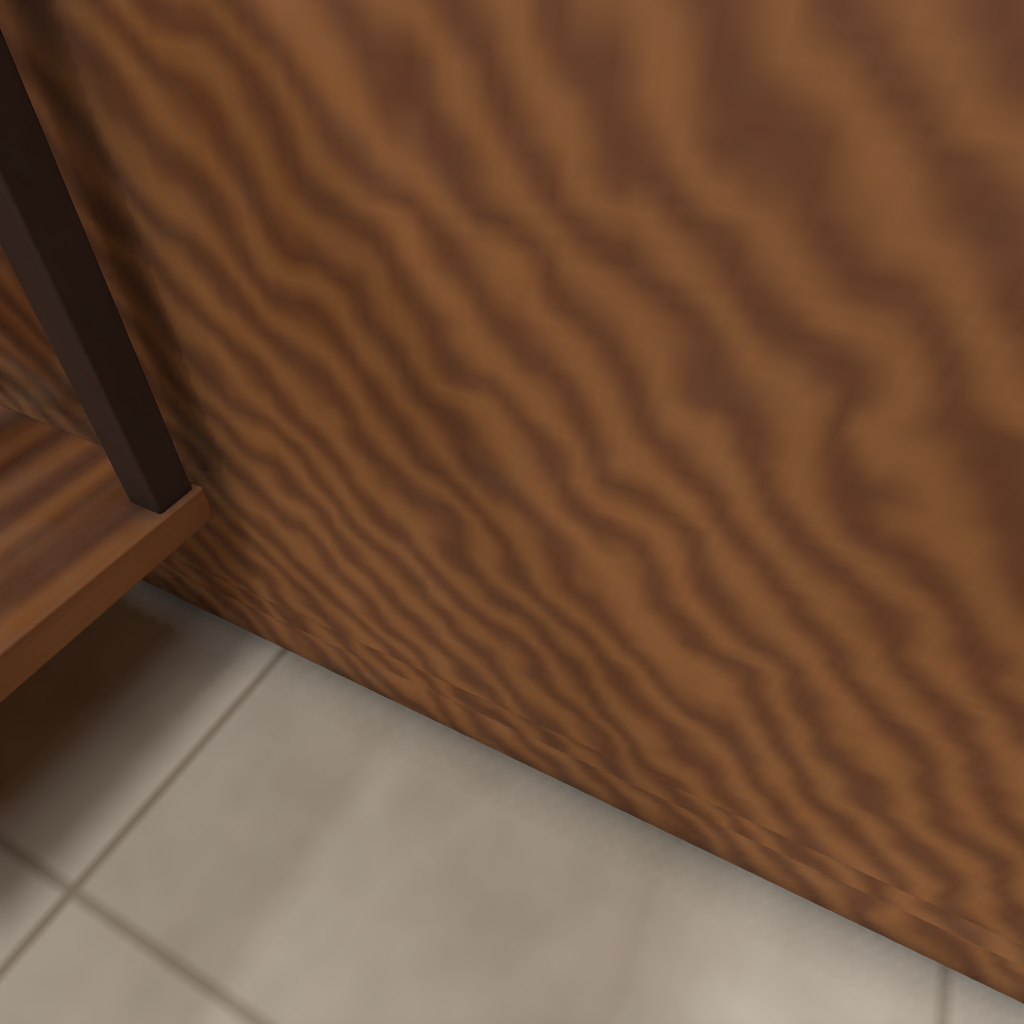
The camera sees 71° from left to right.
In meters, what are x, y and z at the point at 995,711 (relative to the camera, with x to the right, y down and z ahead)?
(0.233, 0.096, 0.346)

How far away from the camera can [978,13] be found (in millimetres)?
196

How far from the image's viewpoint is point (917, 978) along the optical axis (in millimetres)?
509

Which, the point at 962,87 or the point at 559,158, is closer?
the point at 962,87

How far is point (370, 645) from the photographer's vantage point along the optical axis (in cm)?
61.4

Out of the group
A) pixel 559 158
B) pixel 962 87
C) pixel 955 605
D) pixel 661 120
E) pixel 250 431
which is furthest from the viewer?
pixel 250 431

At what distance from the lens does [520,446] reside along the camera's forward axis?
381 millimetres

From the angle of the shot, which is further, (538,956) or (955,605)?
(538,956)

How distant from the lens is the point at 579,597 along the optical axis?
0.439 metres

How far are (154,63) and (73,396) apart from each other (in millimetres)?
328

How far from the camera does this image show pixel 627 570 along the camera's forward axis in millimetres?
403

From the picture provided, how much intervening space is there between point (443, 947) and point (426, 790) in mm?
119

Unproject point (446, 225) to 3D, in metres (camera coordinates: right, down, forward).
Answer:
(-0.029, -0.126, 0.316)

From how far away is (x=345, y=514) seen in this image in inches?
19.75

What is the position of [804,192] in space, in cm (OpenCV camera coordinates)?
(9.9, -10.8, 24.3)

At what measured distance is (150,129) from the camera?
36.0cm

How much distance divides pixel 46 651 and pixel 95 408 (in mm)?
150

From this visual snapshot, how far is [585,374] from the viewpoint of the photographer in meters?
0.332

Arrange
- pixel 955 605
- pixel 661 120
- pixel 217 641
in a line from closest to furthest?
pixel 661 120 < pixel 955 605 < pixel 217 641

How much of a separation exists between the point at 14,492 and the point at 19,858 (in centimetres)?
29.6

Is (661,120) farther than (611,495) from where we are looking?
No

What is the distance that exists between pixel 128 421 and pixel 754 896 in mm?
556

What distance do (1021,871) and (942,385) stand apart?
0.322m
